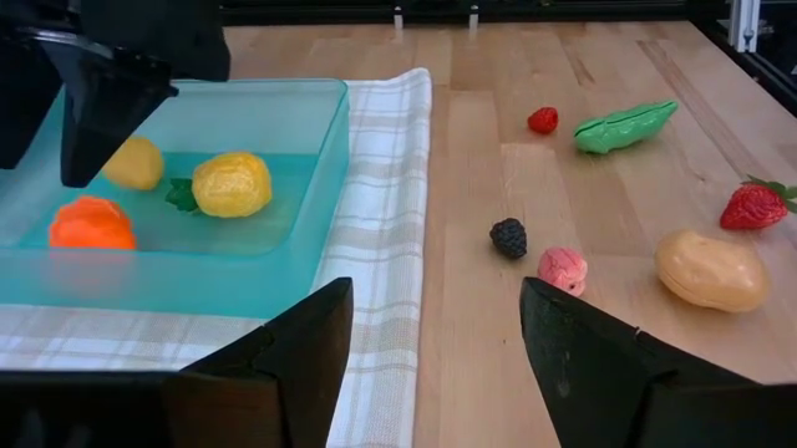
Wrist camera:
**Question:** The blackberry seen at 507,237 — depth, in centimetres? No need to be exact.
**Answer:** 26

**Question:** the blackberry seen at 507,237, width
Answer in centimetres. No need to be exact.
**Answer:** 2

